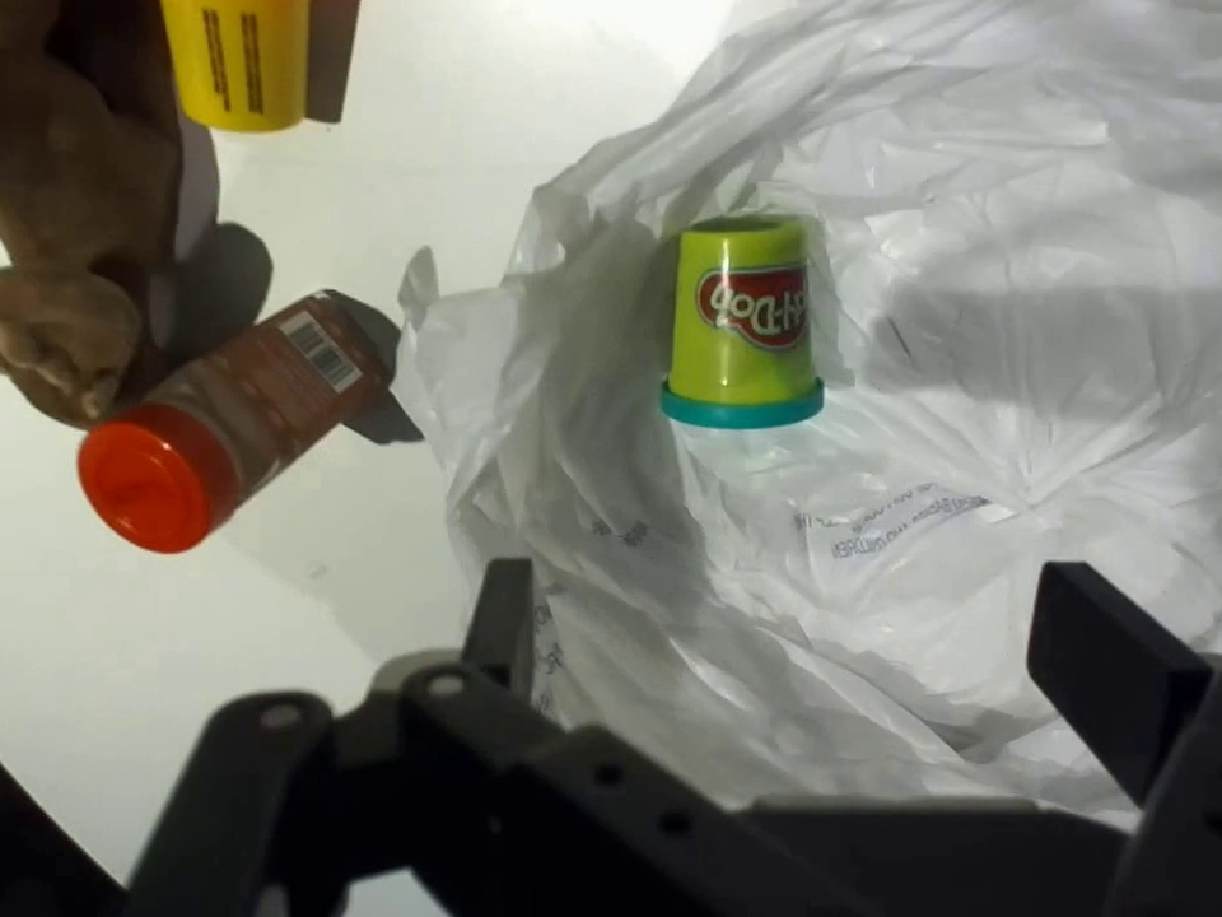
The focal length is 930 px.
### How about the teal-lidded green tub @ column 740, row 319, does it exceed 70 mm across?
No.

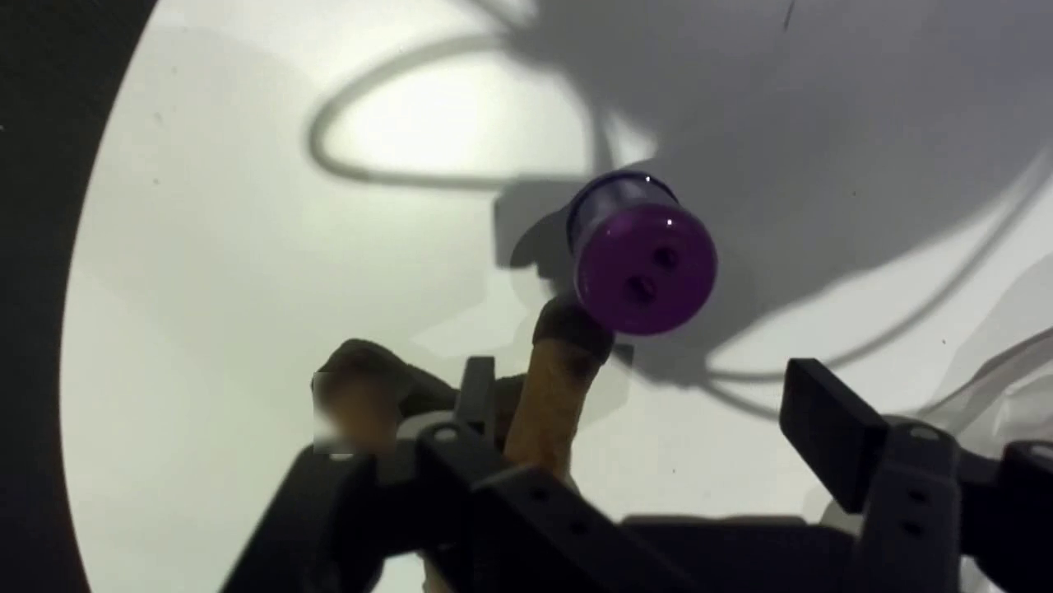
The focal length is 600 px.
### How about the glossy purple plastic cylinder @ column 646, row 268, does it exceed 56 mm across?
No.

